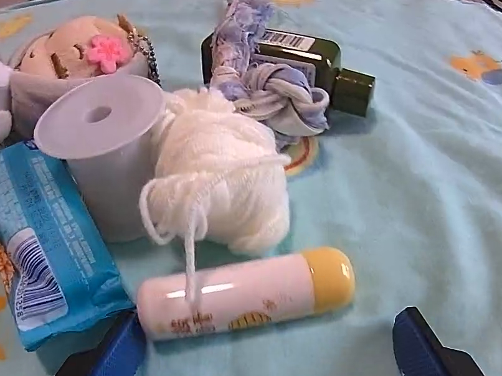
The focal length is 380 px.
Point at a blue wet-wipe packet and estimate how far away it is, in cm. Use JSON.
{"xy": [42, 238], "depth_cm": 11.0}
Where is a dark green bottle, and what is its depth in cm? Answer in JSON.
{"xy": [316, 70], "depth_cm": 15.5}
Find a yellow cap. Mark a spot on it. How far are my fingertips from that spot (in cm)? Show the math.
Where the fingertips would meet: pixel (267, 323), depth ≈ 12.9 cm
Yellow cap: pixel (331, 280), depth ≈ 11.2 cm
Forward = object depth - fingertip depth = 11.2 - 12.9 = -1.7 cm
Right of the fingertips ≈ 1.9 cm
Down from the fingertips ≈ -1.8 cm
Distance = sqrt(forward^2 + right^2 + down^2) = sqrt((-1.7)^2 + 1.9^2 + (-1.8)^2) = 3.1 cm
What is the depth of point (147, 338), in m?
0.11
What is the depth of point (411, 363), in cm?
9.3
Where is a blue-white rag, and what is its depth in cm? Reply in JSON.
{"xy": [283, 99], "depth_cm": 14.3}
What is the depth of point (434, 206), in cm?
14.2
